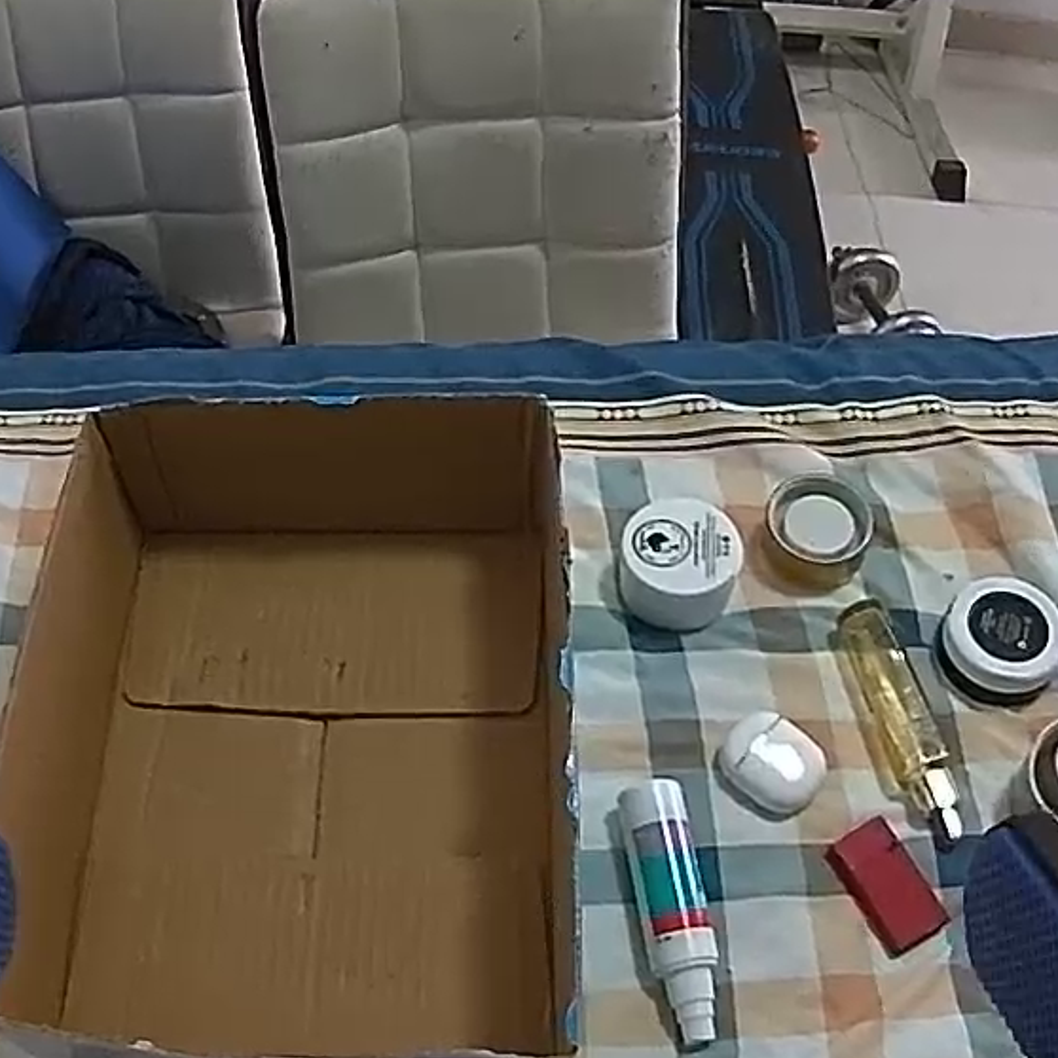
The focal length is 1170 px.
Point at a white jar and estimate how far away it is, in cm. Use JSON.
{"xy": [677, 567], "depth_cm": 65.8}
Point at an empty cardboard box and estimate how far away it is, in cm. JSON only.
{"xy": [289, 766], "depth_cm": 61.2}
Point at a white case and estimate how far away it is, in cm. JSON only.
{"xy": [772, 761], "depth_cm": 60.0}
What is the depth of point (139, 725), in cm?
62.8
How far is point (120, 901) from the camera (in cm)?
56.1
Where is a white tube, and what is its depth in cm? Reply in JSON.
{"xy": [668, 909], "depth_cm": 54.1}
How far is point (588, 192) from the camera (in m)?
1.136
